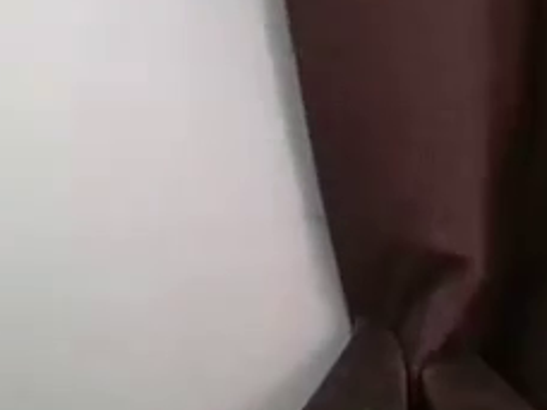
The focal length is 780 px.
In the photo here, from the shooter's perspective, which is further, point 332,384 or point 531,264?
point 531,264

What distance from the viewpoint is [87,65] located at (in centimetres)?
11.3

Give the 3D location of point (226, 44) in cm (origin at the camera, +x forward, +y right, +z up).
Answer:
(11.8, -0.7, 2.4)

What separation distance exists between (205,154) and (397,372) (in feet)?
0.144

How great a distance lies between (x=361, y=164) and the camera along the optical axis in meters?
0.113

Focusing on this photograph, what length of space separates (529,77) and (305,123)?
3.8 cm

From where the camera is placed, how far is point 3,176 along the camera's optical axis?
0.107 metres

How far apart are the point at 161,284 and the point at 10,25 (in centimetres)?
4.3

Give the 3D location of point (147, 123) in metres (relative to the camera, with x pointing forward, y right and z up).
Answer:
(0.113, -0.018, 0.012)

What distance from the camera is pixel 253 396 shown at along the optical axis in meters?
0.105

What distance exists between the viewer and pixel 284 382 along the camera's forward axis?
0.106 m

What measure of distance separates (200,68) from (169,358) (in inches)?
1.68

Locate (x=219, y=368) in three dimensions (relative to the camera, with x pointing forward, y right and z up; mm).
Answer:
(105, -7, -22)

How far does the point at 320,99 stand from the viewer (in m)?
0.115

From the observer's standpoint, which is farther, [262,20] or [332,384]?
[262,20]

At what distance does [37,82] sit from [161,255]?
0.098 feet

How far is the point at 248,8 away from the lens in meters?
0.120

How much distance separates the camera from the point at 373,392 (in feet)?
0.266

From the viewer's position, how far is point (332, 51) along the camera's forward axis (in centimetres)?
11.7
